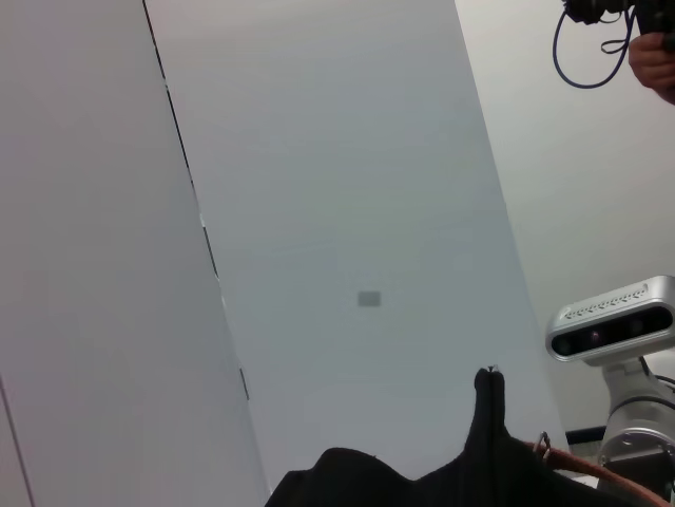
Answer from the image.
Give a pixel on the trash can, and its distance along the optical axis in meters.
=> trash can not found
Any grey panelled wall in view?
=> yes
Which sits in front relative to the camera, pixel [565, 390] or pixel [300, 423]?
=> pixel [300, 423]
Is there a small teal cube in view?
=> no
Report the depth value at pixel [587, 278]. In meters, please. Leave out the unit.
=> 2.39
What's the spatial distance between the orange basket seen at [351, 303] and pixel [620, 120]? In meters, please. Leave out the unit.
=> no orange basket in this image
